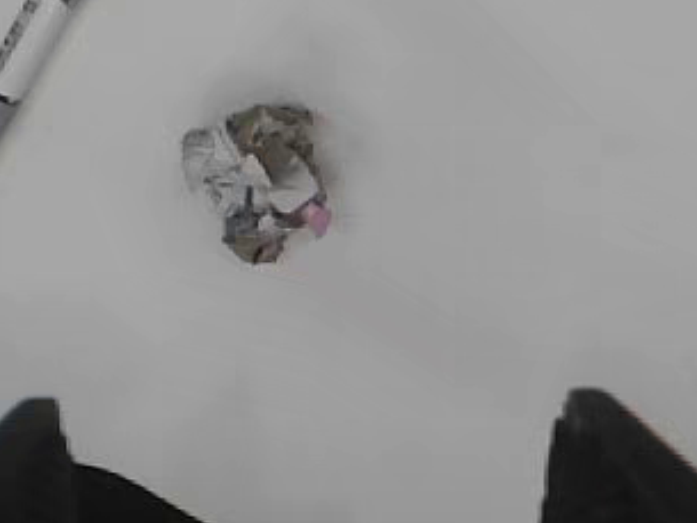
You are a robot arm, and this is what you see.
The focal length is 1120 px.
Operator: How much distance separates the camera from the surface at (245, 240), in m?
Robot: Roughly 0.295 m
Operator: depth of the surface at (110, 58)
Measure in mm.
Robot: Roughly 306 mm
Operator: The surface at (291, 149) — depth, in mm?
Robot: Roughly 288 mm
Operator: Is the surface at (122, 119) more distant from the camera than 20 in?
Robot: Nope
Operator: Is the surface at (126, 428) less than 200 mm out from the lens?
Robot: Nope
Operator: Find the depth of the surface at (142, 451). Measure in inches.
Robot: Roughly 13.0 in
